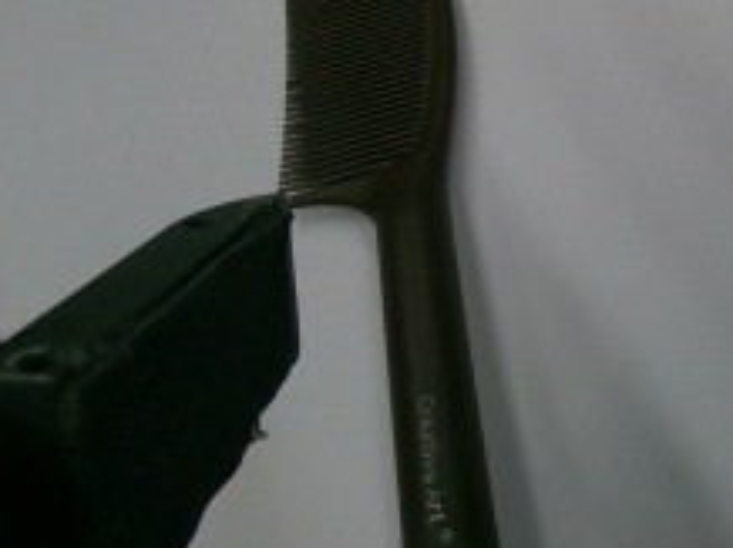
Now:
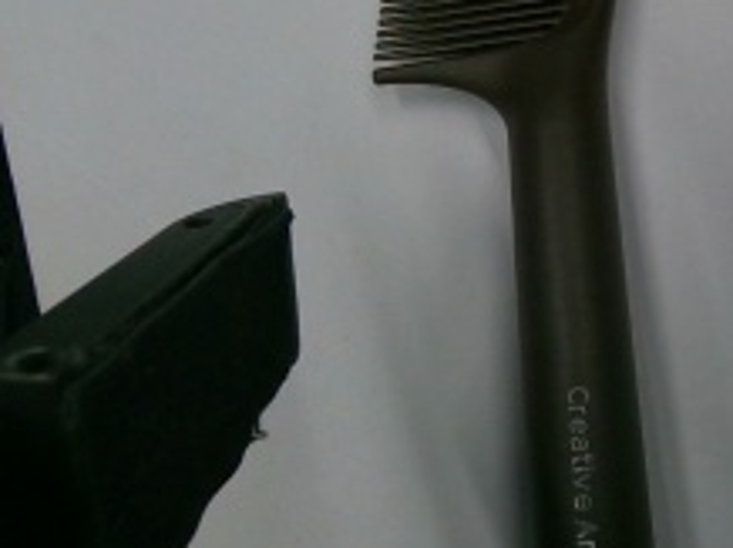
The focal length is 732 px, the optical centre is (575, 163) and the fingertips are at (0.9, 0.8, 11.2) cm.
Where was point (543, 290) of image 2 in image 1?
[401, 335]
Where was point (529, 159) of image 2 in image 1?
[390, 245]
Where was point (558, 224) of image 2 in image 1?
[410, 287]
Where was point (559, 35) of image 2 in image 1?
[411, 157]
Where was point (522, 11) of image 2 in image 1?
[384, 145]
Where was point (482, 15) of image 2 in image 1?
[355, 151]
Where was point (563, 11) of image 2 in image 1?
[413, 141]
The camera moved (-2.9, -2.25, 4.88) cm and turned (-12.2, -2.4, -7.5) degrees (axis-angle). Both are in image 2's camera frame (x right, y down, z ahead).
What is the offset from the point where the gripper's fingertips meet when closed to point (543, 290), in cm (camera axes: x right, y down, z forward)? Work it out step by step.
Same point in image 1: (401, 335)
Lens distortion: small
With the camera's turn undone = (401, 335) rotated by (12.2, 2.4, 7.5) degrees = (427, 154)
Shift in y = 154 − 290 = -136 px
Pixels from centre = 154 − 163 = -9 px
Depth = (focal length × move down − pixels from centre × move ahead) / shift = (732 × (-2.25) − (-9) × 4.88) / (-136) = (-1647 − (-43.92)) / (-136) = -1603.08 / (-136) = 11.8 cm
Right of the camera = (x − centre x) × depth / focal length = (543 − 575) × 11.8 / 732 = -0.5 cm
Down from the camera = (y − centre y) × depth / focal length = (290 − 163) × 11.8 / 732 = 2.0 cm
From the fingertips = (right, down, depth) − fingertips = (-0.5, 2.0, 11.8) − (0.9, 0.8, 11.2) = (-1.4, 1.2, 0.6) cm
Would the fingertips close on that exact spot? maybe
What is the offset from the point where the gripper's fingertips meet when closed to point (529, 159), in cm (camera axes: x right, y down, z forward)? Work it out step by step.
Same point in image 1: (390, 245)
Lens distortion: small
With the camera's turn undone = (390, 245) rotated by (12.2, 2.4, 7.5) degrees = (423, 66)
Shift in x = 423 − 529 = -106 px
Pixels from centre = 423 − 575 = -152 px
Depth = (focal length × move right − pixels from centre × move ahead) / shift = (732 × (-2.9) − (-152) × 4.88) / (-106) = (-2122.8 − (-741.76)) / (-106) = -1381.04 / (-106) = 13.0 cm
Right of the camera = (x − centre x) × depth / focal length = (529 − 575) × 13.0 / 732 = -0.8 cm
Down from the camera = (y − centre y) × depth / focal length = (159 − 163) × 13.0 / 732 = -0.1 cm
From the fingertips = (right, down, depth) − fingertips = (-0.8, -0.1, 13.0) − (0.9, 0.8, 11.2) = (-1.7, -0.9, 1.8) cm
Would the fingertips close on that exact spot? no
